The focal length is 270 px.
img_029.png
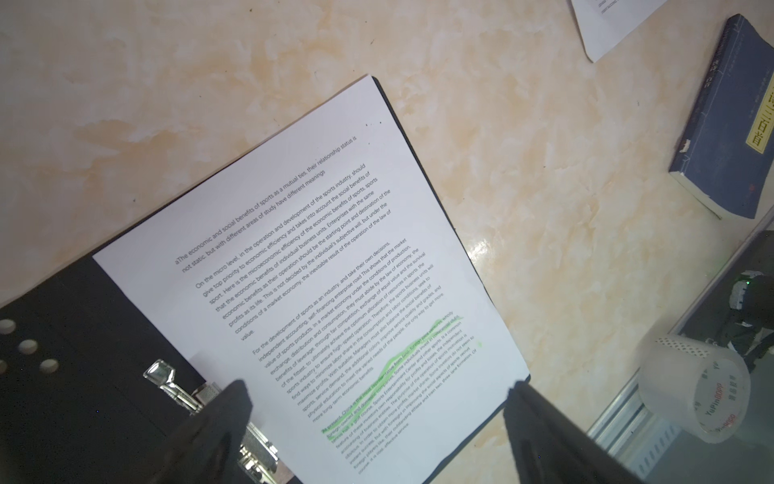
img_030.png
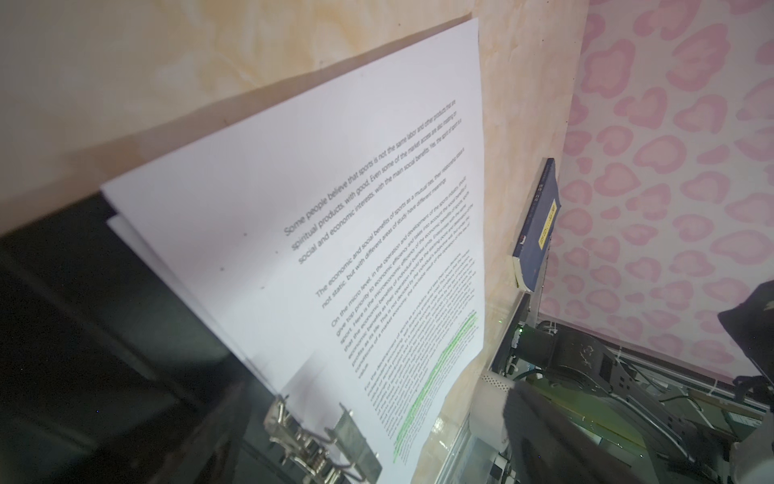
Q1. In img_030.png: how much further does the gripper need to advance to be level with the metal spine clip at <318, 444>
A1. approx. 0.022 m

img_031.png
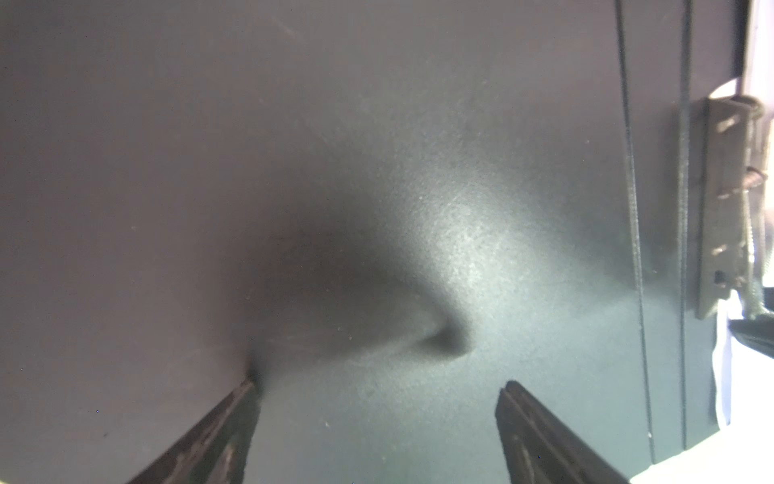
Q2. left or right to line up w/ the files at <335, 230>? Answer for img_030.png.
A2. left

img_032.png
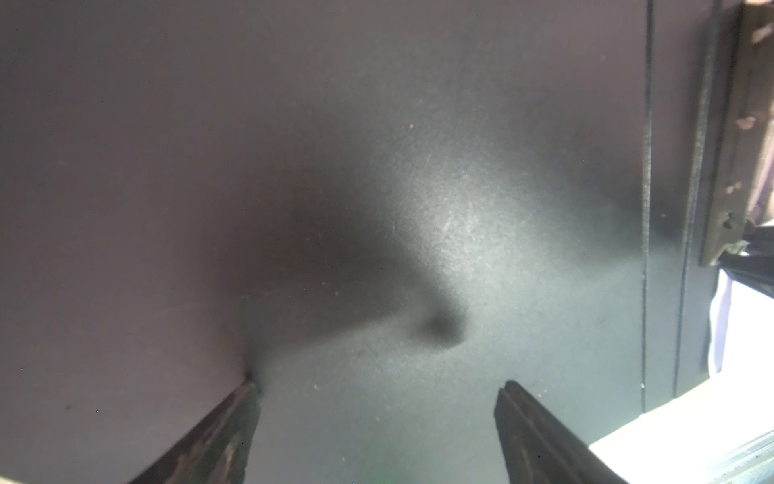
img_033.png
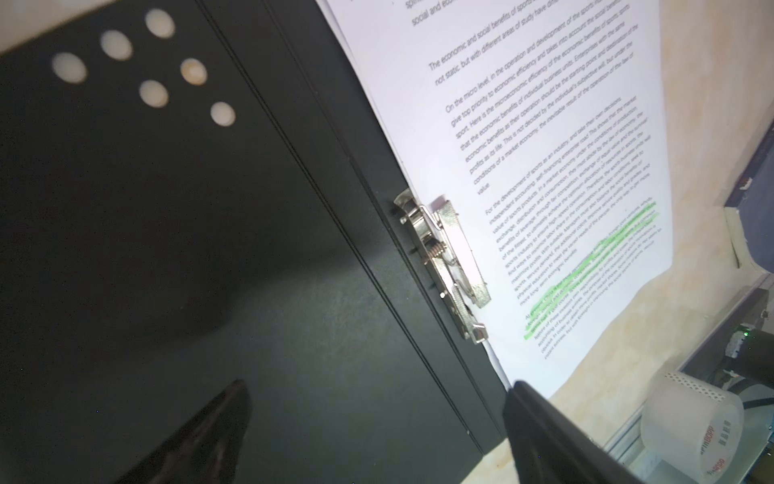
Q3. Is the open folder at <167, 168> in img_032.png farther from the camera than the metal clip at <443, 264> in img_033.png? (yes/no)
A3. no

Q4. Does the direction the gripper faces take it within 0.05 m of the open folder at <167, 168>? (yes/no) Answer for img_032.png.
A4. no

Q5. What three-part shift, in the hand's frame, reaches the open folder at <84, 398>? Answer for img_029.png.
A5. 0.180 m to the left, 0.069 m down and 0.050 m forward

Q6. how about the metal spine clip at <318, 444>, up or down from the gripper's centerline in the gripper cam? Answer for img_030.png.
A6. down

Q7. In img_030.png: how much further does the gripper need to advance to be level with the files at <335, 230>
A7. approx. 0.049 m

